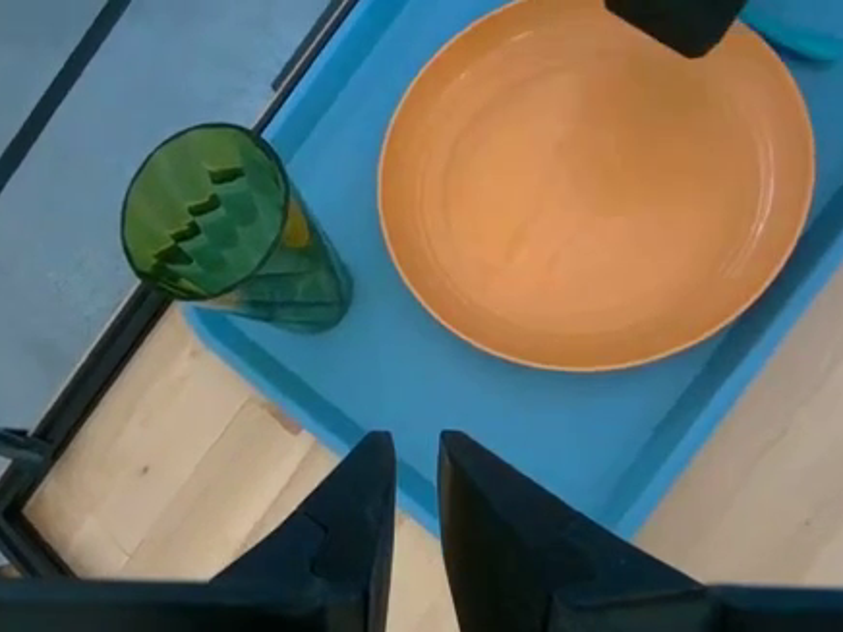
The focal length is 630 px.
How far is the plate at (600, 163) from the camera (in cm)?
36.4
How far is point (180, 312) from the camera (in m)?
0.473
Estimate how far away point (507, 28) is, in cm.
40.6
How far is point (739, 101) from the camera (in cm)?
37.0
